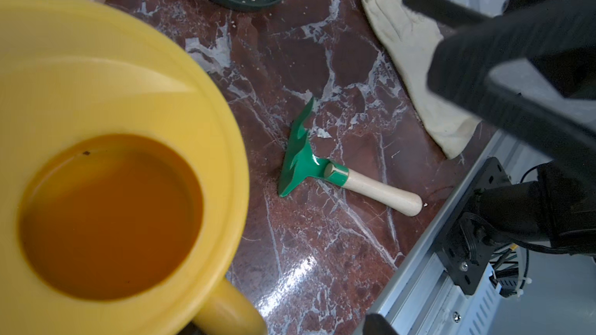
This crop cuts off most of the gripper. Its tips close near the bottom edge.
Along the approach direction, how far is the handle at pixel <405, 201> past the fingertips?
15.8 cm

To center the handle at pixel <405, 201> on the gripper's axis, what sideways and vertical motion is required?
right by 12.0 cm, down by 4.6 cm

